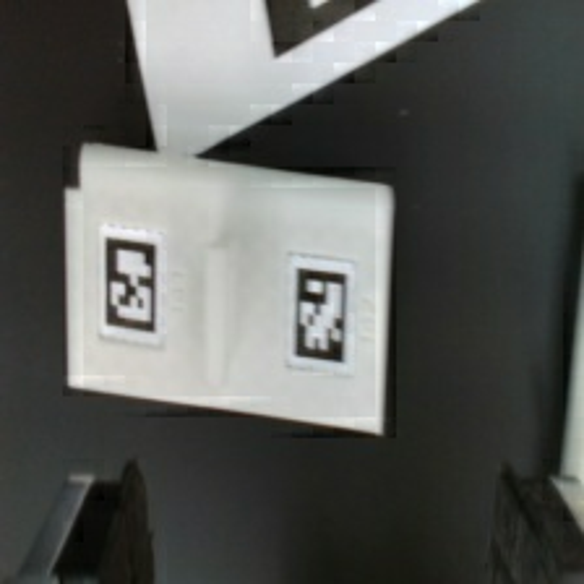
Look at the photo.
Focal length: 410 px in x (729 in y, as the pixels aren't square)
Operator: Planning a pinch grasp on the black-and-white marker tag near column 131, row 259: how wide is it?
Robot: Roughly 2.3 centimeters.
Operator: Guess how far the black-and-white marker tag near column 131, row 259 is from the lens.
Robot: Roughly 15.9 centimeters.
